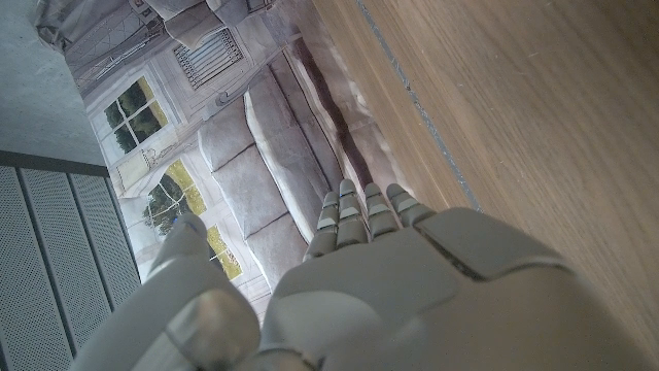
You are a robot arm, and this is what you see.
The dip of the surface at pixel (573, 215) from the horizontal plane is 0°.
